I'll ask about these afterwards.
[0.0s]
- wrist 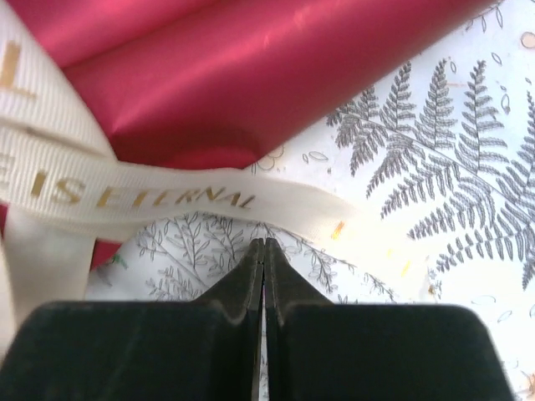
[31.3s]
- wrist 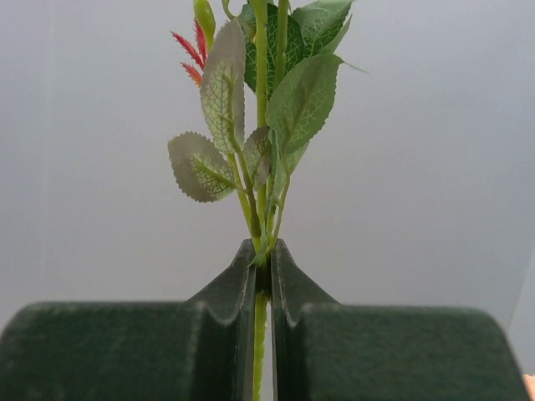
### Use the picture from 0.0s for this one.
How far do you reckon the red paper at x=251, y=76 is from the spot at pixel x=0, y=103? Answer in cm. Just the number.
6.0

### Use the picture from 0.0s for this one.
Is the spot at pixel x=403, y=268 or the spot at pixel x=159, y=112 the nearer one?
spot at pixel x=159, y=112

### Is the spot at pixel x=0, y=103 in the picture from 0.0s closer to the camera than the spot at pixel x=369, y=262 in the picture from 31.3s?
Yep.

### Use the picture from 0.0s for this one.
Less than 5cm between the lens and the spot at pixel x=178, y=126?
Nope.

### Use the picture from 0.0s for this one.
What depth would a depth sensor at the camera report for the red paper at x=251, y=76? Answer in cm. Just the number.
9.4

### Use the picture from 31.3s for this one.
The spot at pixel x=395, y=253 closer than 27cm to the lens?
Nope.

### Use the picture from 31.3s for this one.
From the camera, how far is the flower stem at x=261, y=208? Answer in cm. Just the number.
12.3

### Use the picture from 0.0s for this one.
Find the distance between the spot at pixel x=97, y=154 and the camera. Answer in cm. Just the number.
8.2

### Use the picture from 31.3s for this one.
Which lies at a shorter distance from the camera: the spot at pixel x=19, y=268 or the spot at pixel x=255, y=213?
spot at pixel x=255, y=213

